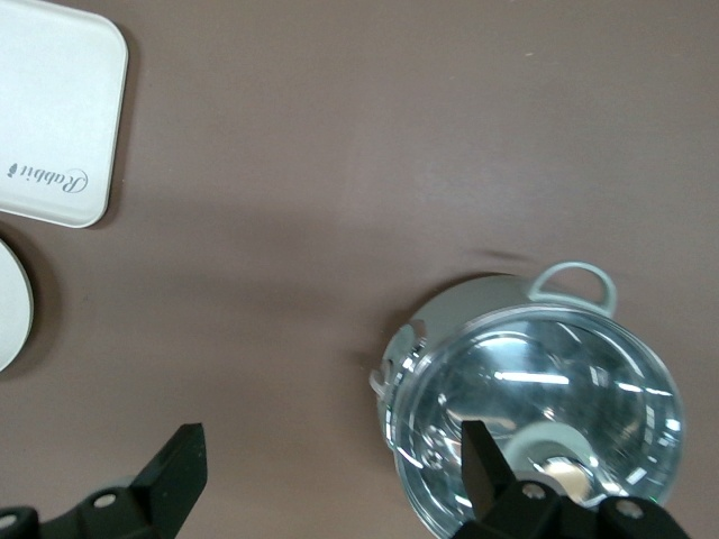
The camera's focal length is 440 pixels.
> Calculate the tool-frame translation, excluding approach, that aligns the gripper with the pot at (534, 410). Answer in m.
Move the gripper 0.19 m right and 0.11 m down.
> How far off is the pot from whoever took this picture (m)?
0.44 m or so.
